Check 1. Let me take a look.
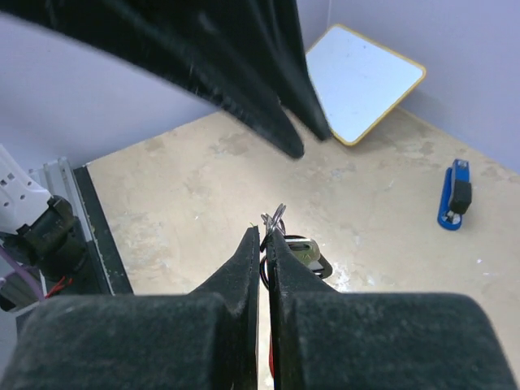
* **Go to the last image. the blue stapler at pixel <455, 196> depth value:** 0.50 m
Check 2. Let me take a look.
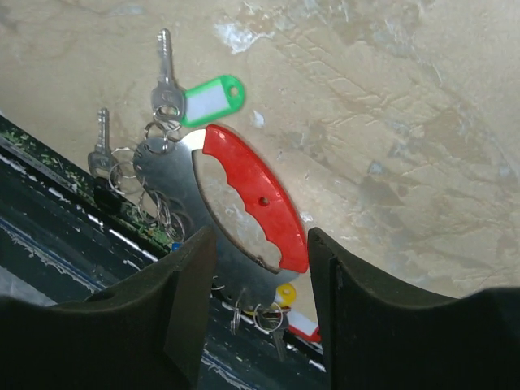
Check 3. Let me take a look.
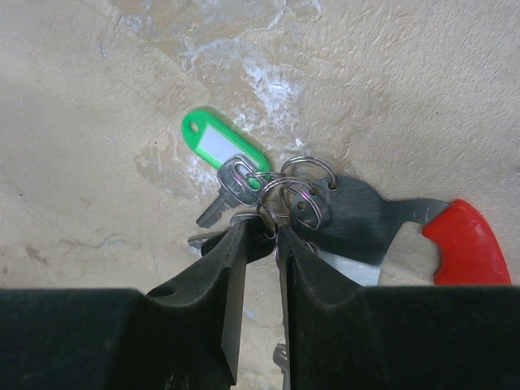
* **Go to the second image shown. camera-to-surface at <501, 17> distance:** 0.15 m
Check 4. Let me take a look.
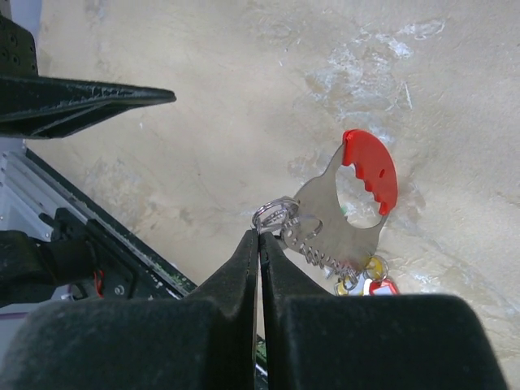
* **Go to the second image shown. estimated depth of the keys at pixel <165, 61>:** 0.19 m
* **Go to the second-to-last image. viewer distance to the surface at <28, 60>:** 0.17 m
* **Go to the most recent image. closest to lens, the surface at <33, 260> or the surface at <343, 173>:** the surface at <343, 173>
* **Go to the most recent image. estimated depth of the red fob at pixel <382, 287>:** 0.28 m
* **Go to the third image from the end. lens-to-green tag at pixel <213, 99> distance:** 0.20 m
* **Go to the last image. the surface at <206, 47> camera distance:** 0.35 m
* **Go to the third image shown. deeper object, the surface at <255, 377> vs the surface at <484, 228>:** the surface at <255, 377>
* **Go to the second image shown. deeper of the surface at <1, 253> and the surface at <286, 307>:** the surface at <1, 253>
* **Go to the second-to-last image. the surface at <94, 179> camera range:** 0.19 m
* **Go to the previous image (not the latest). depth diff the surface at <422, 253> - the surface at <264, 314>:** -0.05 m
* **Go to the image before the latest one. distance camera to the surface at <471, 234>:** 0.12 m
